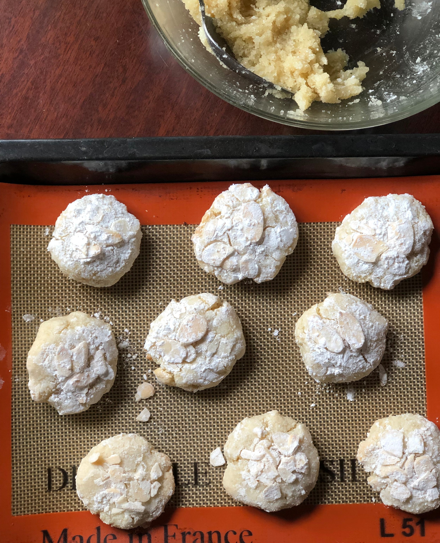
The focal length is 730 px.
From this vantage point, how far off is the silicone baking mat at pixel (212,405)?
Approximately 0.423 meters.
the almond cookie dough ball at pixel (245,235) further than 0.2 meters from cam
Yes.
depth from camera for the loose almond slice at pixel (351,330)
Looks like 0.407 meters.
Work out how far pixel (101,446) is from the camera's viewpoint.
Depth: 0.411 meters.
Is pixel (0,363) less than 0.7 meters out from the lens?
Yes.
